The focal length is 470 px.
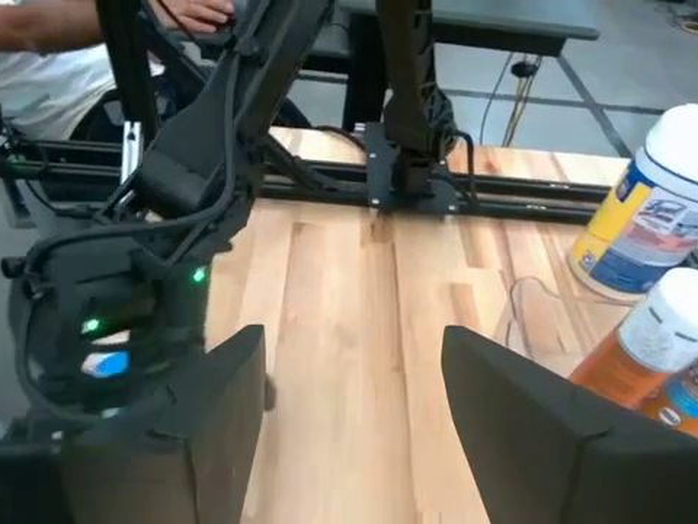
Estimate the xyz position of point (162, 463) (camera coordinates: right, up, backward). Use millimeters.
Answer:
(-20, -21, -48)

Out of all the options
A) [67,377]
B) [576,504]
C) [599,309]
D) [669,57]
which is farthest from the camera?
[669,57]

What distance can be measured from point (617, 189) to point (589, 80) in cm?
301.3

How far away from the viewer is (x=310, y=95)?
2386 millimetres

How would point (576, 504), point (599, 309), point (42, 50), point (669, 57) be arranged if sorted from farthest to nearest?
point (669, 57), point (42, 50), point (599, 309), point (576, 504)

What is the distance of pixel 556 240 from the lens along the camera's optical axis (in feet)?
2.224

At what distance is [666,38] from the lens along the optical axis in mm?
3700

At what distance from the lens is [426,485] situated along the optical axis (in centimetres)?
42.8

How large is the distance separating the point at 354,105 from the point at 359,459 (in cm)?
71.1

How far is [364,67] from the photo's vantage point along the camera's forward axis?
0.890m

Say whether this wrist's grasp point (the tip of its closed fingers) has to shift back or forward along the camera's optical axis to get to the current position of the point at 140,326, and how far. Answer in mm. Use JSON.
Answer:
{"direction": "forward", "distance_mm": 186}

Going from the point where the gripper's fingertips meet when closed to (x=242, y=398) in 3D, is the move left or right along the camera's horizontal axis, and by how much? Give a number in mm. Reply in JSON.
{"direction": "left", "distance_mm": 20}

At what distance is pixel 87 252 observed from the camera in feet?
0.891

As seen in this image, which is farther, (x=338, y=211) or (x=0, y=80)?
(x=0, y=80)

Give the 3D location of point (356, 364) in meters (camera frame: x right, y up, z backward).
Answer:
(0.007, -0.110, -0.504)

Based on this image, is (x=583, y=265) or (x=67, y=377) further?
(x=583, y=265)

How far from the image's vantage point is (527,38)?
0.862 metres

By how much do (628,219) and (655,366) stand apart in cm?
25.3

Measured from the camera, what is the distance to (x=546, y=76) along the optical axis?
3100 mm

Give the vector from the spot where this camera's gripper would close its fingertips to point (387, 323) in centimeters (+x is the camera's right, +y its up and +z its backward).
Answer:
(4.1, -5.2, -43.5)

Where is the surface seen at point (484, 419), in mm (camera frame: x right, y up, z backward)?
(24, -29, -87)

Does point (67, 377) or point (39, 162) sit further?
point (39, 162)

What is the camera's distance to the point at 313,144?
0.770m

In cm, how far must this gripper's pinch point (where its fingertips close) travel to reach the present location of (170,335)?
24.3

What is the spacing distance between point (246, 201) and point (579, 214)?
0.555 meters

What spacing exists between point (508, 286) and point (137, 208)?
459 mm

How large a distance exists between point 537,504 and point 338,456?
0.393 metres
